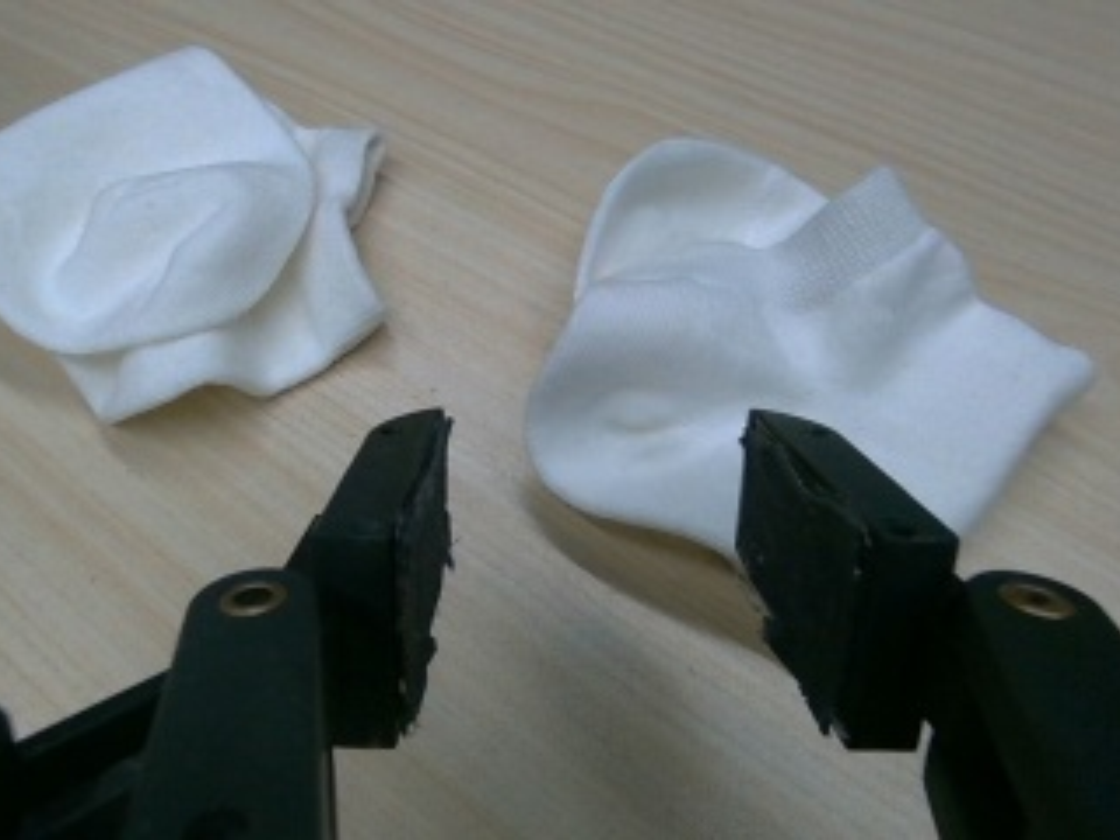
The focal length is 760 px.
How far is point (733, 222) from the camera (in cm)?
17.4
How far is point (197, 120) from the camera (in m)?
0.181
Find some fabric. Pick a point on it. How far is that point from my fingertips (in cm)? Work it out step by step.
Where the fingertips would meet: at (587, 463), depth ≈ 11.2 cm
Fabric: at (778, 299), depth ≈ 14.9 cm
Ahead = object depth - fingertip depth = 14.9 - 11.2 = 3.7 cm
Right of the fingertips ≈ 4.0 cm
Down from the fingertips ≈ -3.0 cm
Total distance = sqrt(ahead^2 + right^2 + down^2) = sqrt(3.7^2 + 4.0^2 + (-3.0)^2) = 6.2 cm
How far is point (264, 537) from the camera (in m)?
0.140
